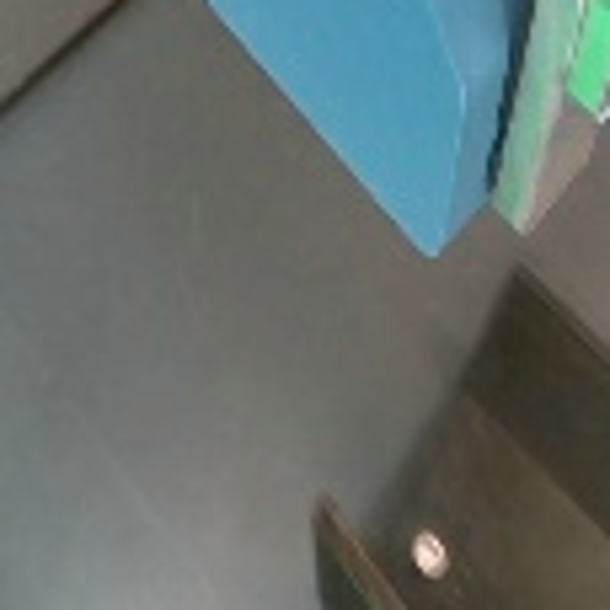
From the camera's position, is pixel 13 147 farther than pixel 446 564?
Yes

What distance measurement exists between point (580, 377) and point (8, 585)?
0.203 m

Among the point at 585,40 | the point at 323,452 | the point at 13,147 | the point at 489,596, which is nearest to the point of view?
the point at 585,40

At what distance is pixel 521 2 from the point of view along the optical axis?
0.118 meters

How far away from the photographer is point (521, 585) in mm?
284

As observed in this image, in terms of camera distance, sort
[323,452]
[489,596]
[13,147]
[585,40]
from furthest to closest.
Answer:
[13,147], [323,452], [489,596], [585,40]

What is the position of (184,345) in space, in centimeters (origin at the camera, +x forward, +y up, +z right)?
(32.6, -1.1, -4.6)

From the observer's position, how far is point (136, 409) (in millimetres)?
318

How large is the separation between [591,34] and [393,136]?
0.036 metres

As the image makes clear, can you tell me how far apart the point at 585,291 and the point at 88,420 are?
0.637ft

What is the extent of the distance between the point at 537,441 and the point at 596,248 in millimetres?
74

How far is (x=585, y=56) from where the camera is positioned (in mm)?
107

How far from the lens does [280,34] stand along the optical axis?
14.8cm

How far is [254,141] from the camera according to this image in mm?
357

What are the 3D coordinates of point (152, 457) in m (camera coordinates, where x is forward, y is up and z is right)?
(0.312, -0.041, -0.055)

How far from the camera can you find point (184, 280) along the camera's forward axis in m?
0.336

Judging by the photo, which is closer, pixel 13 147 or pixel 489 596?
pixel 489 596

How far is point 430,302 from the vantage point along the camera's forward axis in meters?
0.328

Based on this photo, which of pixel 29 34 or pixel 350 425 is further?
pixel 29 34

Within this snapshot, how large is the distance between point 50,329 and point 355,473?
125 mm

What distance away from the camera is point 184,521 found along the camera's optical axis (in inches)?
11.94

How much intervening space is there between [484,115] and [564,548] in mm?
196

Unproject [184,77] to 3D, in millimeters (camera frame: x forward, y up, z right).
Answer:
(370, 76, -54)
